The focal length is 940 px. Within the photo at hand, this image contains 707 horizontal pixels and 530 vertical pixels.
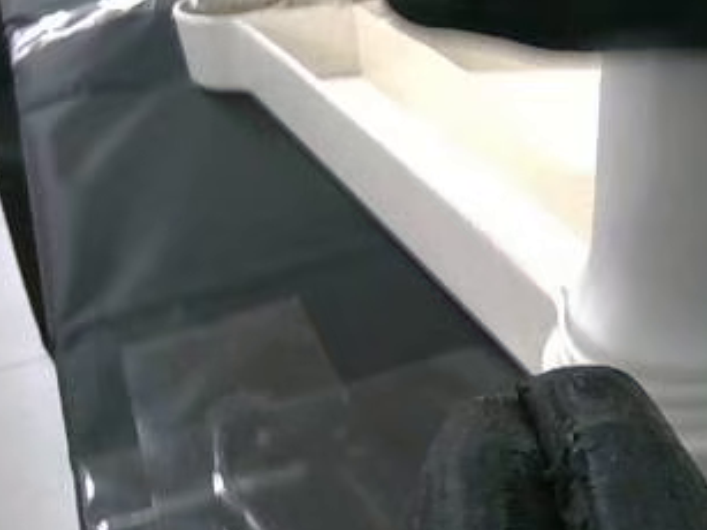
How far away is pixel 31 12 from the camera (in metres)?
0.595

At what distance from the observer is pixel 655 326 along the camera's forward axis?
164 mm

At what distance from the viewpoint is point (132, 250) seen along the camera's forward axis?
0.334 meters

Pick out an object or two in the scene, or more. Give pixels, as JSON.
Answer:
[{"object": "clear plastic sheet", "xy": [256, 459]}]

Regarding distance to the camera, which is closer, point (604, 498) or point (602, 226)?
point (604, 498)

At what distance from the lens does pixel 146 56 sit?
50.1 cm

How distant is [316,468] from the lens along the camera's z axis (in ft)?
0.759

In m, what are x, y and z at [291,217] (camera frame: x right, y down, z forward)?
(-0.021, -0.016, 0.344)

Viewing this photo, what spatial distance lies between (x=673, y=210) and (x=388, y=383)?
0.405ft

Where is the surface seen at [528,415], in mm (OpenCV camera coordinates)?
(16, 14, 84)

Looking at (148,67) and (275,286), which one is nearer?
(275,286)

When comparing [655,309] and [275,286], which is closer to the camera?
[655,309]

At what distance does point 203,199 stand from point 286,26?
0.109 meters

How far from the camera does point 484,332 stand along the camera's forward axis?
274mm

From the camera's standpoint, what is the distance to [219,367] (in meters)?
0.271

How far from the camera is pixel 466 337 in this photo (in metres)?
0.273

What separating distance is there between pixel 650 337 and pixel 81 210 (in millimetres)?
254
